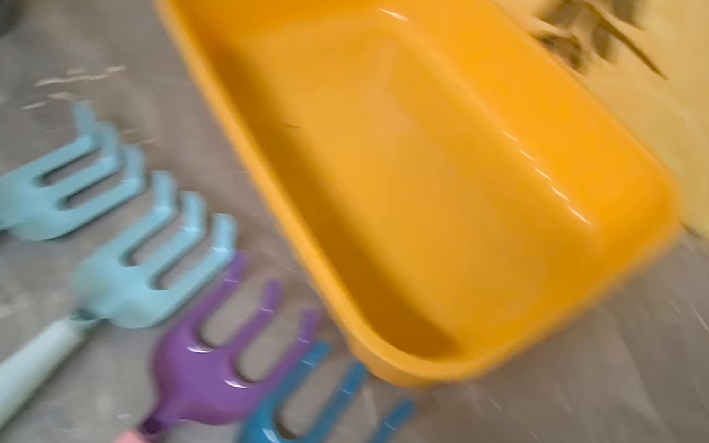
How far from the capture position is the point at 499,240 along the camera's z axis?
341 millimetres

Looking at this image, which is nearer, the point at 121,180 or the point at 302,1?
the point at 121,180

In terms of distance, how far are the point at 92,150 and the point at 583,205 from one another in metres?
0.395

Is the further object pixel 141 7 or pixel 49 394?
pixel 141 7

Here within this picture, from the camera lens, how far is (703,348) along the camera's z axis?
0.318m

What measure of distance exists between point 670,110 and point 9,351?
1.677 feet

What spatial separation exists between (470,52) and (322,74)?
0.458 feet

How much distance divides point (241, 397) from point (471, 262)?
0.186m

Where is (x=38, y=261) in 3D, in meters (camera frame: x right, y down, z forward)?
(-0.207, 0.026, 0.279)

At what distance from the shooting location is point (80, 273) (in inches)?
10.92

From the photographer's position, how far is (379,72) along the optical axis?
1.420 ft

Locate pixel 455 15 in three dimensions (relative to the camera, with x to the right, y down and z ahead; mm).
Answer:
(94, -175, 429)

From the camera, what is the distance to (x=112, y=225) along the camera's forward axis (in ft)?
0.989

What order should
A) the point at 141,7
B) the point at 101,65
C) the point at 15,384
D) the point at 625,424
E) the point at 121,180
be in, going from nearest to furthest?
the point at 15,384 < the point at 625,424 < the point at 121,180 < the point at 101,65 < the point at 141,7

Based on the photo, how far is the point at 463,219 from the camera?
34.8 centimetres

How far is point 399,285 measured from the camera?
30.7cm

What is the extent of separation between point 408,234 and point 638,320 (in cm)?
18.3

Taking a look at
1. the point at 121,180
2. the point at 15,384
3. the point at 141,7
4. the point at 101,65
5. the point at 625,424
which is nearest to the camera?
the point at 15,384

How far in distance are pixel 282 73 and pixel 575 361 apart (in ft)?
1.076

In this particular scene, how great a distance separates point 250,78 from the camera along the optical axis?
15.72 inches

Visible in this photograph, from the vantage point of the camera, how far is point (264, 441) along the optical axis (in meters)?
0.233

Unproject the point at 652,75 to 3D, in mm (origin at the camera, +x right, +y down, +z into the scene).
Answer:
(247, -110, 379)

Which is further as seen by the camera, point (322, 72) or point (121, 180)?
point (322, 72)
